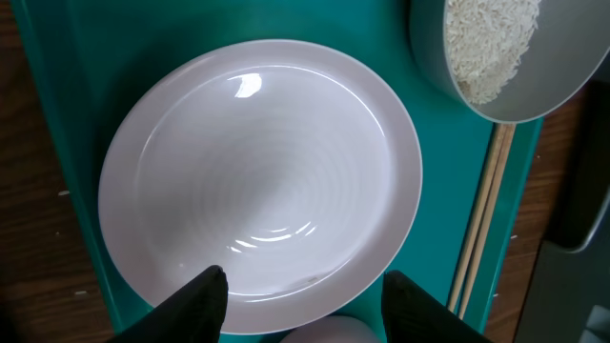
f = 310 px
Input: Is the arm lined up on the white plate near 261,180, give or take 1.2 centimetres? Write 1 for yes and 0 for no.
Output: 0
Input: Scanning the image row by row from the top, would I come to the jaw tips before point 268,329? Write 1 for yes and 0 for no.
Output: 1
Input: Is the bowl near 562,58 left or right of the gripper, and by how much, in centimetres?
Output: 15.3 centimetres to the right
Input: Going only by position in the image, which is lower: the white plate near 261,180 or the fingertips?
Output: the fingertips
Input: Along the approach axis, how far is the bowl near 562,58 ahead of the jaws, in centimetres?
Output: 12.3 centimetres
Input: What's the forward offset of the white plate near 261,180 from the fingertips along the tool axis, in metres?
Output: 0.097 metres
